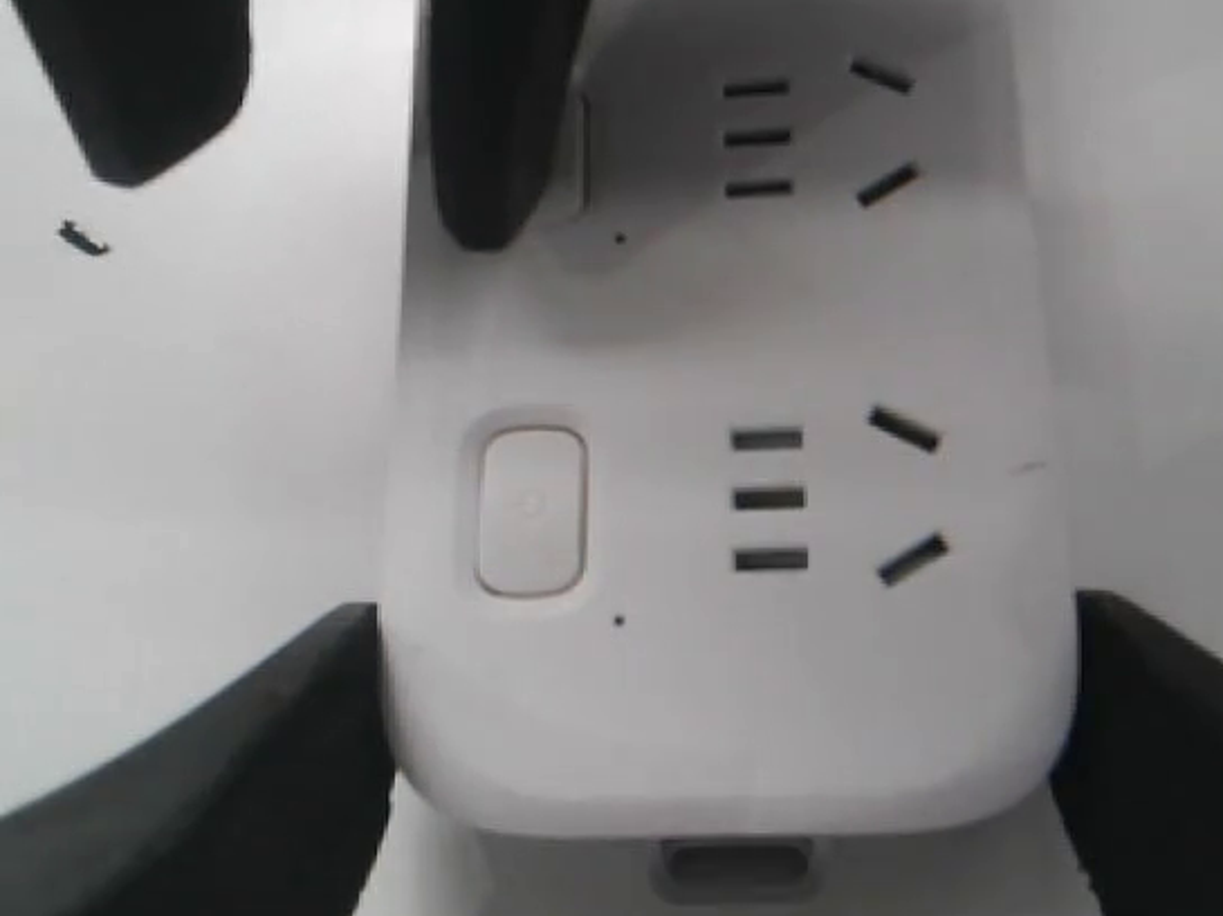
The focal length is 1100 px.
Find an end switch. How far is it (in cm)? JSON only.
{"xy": [530, 513], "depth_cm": 11.1}
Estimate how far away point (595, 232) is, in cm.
11.9
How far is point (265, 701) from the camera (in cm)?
9.4
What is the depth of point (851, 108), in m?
0.122
